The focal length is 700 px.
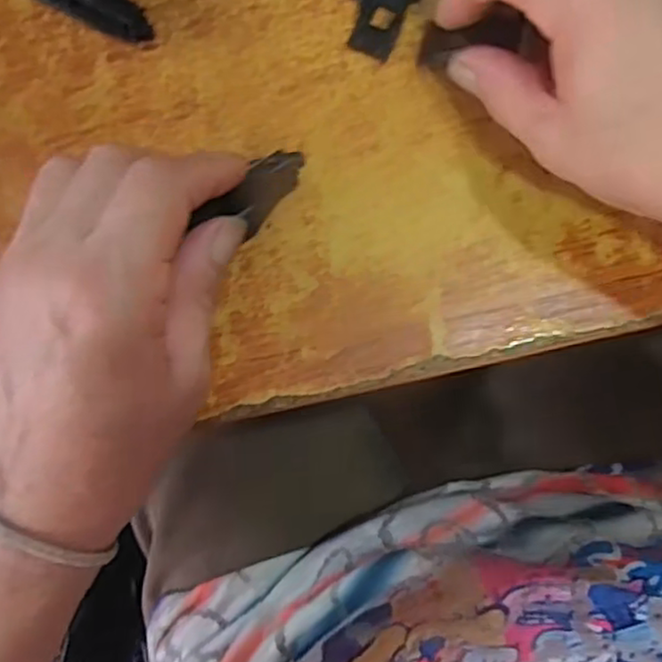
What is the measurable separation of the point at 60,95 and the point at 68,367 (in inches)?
5.77

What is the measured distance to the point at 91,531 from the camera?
216mm

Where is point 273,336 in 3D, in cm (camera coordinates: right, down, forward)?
(-2.3, 0.2, 27.8)

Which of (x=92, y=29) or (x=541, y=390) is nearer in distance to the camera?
(x=92, y=29)

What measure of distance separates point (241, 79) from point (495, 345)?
0.150 metres

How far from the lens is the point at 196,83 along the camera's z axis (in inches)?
11.43

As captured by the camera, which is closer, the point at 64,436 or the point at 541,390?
the point at 64,436

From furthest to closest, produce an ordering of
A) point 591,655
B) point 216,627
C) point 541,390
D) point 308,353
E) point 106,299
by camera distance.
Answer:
point 541,390
point 216,627
point 308,353
point 591,655
point 106,299

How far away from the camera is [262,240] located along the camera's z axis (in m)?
0.282

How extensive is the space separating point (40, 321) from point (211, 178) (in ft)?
0.238

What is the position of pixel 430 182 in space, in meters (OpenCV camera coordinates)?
(0.040, -0.060, 0.284)

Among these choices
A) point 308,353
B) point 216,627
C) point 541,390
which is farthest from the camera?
point 541,390

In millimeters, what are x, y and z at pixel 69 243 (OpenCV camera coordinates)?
(-78, -26, 206)

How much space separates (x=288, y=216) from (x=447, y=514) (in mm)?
195

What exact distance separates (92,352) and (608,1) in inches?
6.98

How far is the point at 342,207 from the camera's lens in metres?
0.283

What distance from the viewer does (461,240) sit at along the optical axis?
0.922 ft

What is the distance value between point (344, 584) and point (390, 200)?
0.660ft

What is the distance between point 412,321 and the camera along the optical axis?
27.8cm

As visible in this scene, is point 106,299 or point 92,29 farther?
point 92,29

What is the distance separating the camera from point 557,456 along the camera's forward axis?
0.478 meters

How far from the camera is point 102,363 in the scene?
199 millimetres

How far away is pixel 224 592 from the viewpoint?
0.395 metres
